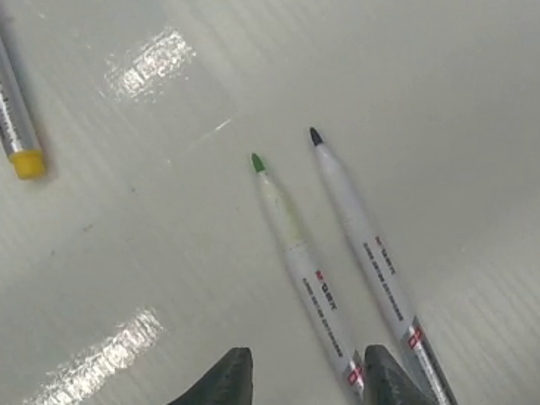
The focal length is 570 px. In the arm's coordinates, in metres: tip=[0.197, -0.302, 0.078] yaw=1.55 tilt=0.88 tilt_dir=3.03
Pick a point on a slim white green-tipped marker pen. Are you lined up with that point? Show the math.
Slim white green-tipped marker pen: pixel (305, 271)
Where the gripper would land if it went straight down: (296, 336)
Error right in the image ≈ 0.004 m
Error up in the image ≈ 0.023 m
Image right, in the arm's axes = (cos(yaw), sin(yaw)) = (cos(1.55), sin(1.55)) = (0.021, 1.000)
Image up, in the arm's axes = (-sin(yaw), cos(yaw)) = (-1.000, 0.021)
Move = error right · image right + error up · image up = 0.004 · (0.021, 1.000) + 0.023 · (-1.000, 0.021) = (-0.023, 0.004) m
Goal = tip + move = (0.197, -0.302) + (-0.023, 0.004) = (0.174, -0.298) m
Length of the move = √((-0.023)² + 0.004²) = 0.023 m
Lined up (within 0.02 m)? 0.023 ≥ 0.02, so no
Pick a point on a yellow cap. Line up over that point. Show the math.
Yellow cap: pixel (27, 161)
Where the gripper would land if it went straight down: (296, 336)
Error right in the image ≈ -0.090 m
Error up in the image ≈ 0.059 m
Image right, in the arm's axes = (cos(yaw), sin(yaw)) = (cos(1.55), sin(1.55)) = (0.021, 1.000)
Image up, in the arm's axes = (-sin(yaw), cos(yaw)) = (-1.000, 0.021)
Move = error right · image right + error up · image up = -0.090 · (0.021, 1.000) + 0.059 · (-1.000, 0.021) = (-0.061, -0.089) m
Goal = tip + move = (0.197, -0.302) + (-0.061, -0.089) = (0.136, -0.391) m
Length of the move = √((-0.061)² + (-0.089)²) = 0.108 m
Lined up before the move (within 0.02 m)? 0.108 ≥ 0.02, so no
